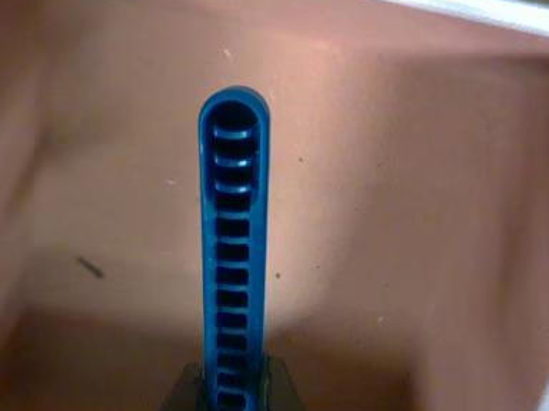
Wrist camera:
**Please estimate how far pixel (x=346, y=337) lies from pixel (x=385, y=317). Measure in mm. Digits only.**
20

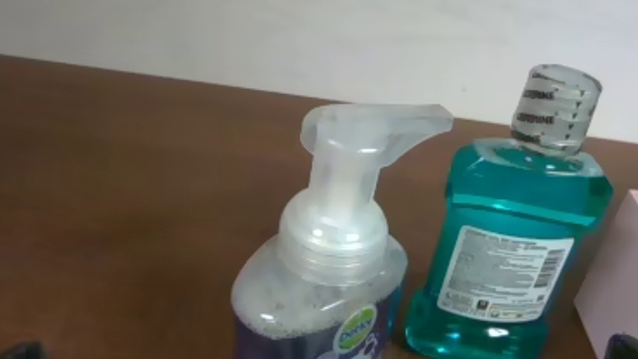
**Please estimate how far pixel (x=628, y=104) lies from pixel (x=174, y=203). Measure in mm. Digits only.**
492

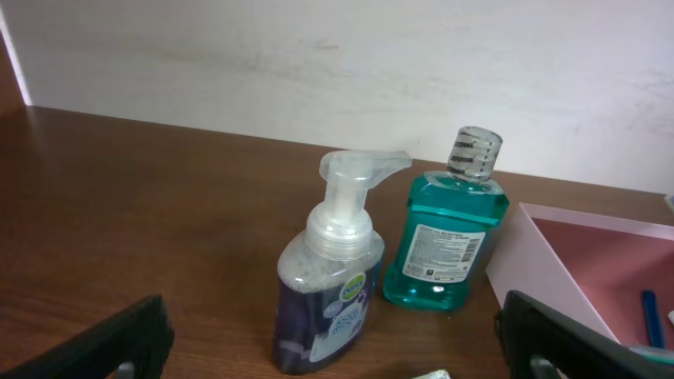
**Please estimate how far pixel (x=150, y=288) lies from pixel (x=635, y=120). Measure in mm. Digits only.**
758

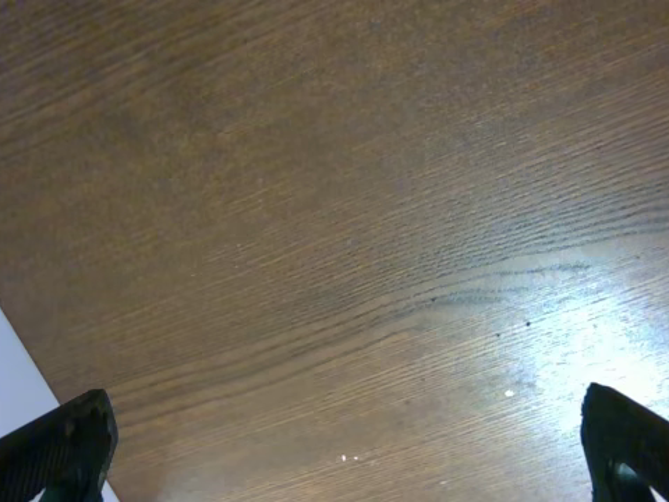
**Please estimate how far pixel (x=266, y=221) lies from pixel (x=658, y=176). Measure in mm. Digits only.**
204

